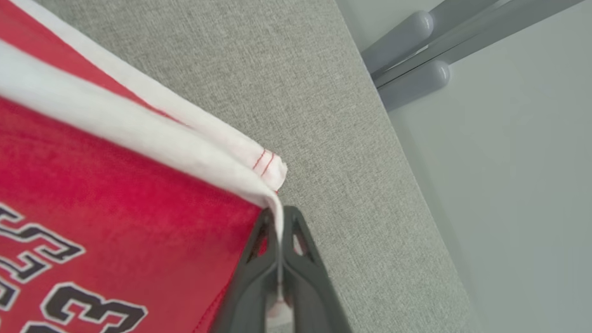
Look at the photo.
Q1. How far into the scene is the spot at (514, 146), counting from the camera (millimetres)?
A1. 426

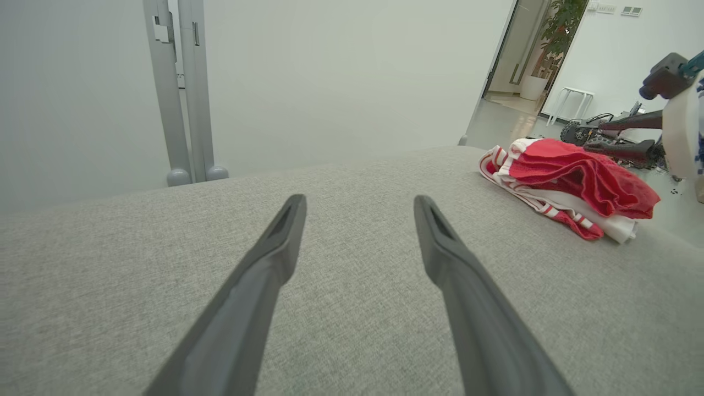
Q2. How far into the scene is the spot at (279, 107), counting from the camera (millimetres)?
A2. 586

